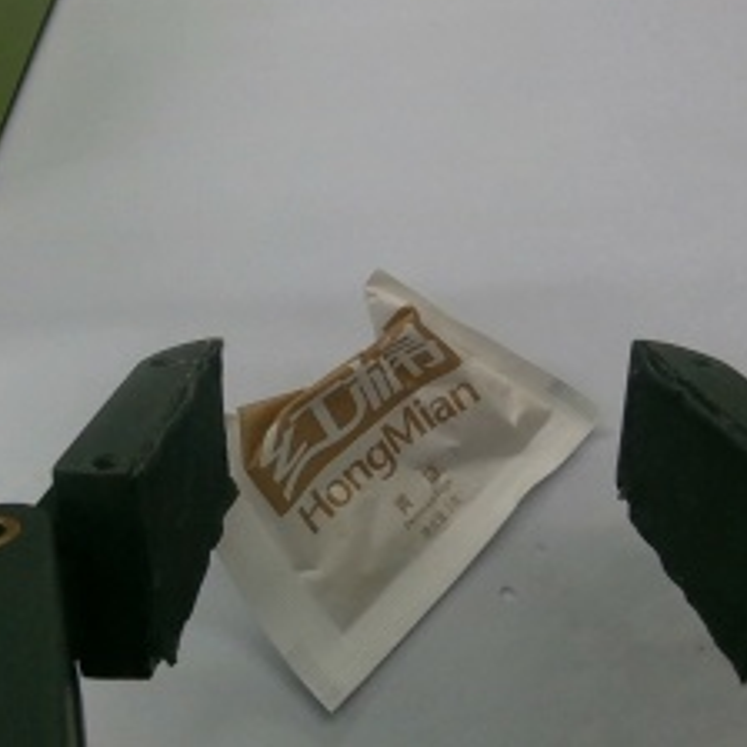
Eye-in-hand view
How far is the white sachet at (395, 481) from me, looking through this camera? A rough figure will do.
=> 13 cm
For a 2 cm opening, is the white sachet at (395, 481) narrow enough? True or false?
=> False
